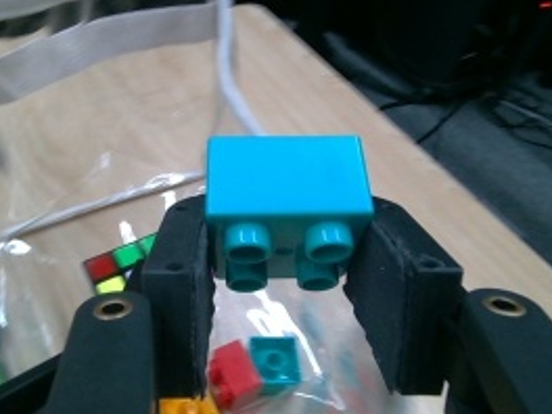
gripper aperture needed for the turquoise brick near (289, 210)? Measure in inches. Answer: My estimate is 1.1 inches.
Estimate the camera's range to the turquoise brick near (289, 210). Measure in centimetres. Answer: Roughly 7.5 centimetres.
